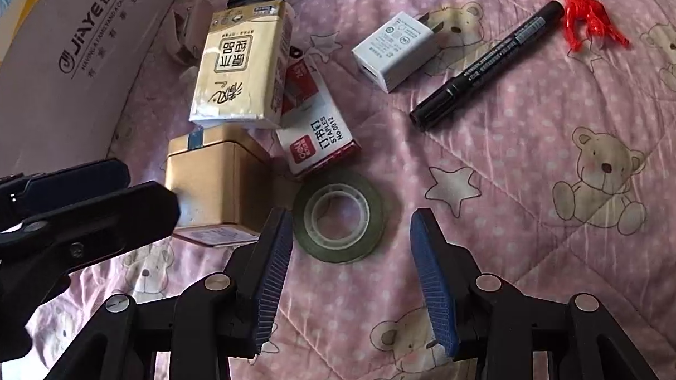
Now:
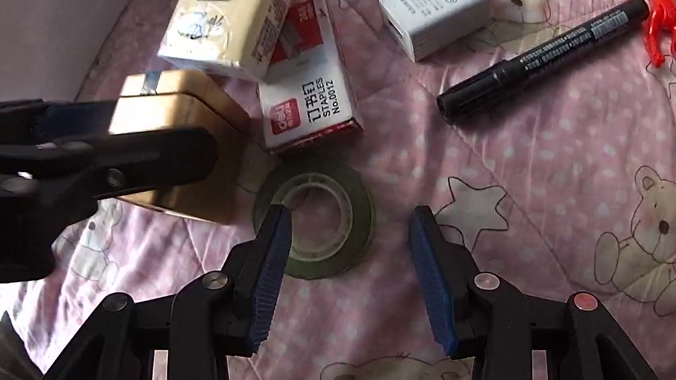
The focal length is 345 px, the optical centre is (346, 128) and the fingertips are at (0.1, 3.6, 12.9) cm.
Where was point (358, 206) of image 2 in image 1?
[372, 202]
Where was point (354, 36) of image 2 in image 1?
[338, 82]
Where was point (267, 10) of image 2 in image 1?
[275, 73]
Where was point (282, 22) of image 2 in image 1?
[284, 80]
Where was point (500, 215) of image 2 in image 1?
[473, 186]
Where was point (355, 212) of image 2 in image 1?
[370, 206]
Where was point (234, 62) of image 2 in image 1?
[259, 115]
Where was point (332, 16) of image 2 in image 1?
[320, 70]
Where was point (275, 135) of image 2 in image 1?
[298, 164]
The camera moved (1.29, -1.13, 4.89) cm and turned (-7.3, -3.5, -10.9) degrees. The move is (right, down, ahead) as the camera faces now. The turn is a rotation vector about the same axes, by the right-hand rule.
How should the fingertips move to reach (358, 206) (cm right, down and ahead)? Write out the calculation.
Match in image 1: (372, 202)
Lens distortion: small
Without the rotation = (372, 202) rotated by (7.3, 3.5, 10.9) degrees = (382, 163)
Disparity in y = 163 - 206 = -43 px
Pixels from centre = 163 - 128 = 35 px
Depth = (focal length · move down - pixels from centre · move ahead) / disparity = (345 · (-1.13) - 35 · 4.89) / (-43) = (-389.85 - 171.15) / (-43) = -561 / (-43) = 13.0 cm
Right of the camera = (x - centre x) · depth / focal length = (358 - 346) · 13.0 / 345 = 0.5 cm
Down from the camera = (y - centre y) · depth / focal length = (206 - 128) · 13.0 / 345 = 2.9 cm
From the fingertips = (right, down, depth) - fingertips = (0.5, 2.9, 13.0) - (0.1, 3.6, 12.9) = (0.4, -0.7, 0.1) cm
Between the fingers? yes
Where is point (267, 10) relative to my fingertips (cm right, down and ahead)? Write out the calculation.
Match in image 1: (275, 73)
Lens distortion: small
Without the rotation = (275, 73) rotated by (7.3, 3.5, 10.9) degrees = (311, 17)
Disparity in x = 311 - 267 = 44 px
Pixels from centre = 311 - 346 = -35 px
Depth = (focal length · move right - pixels from centre · move ahead) / disparity = (345 · 1.29 - (-35) · 4.89) / 44 = (445.05 - (-171.15)) / 44 = 616.2 / 44 = 14.0 cm
Right of the camera ≈ -3.4 cm
Down from the camera ≈ -5.1 cm
From the fingertips = (right, down, depth) - fingertips = (-3.4, -5.1, 14.0) - (0.1, 3.6, 12.9) = (-3.5, -8.7, 1.1) cm
Between the fingers? no
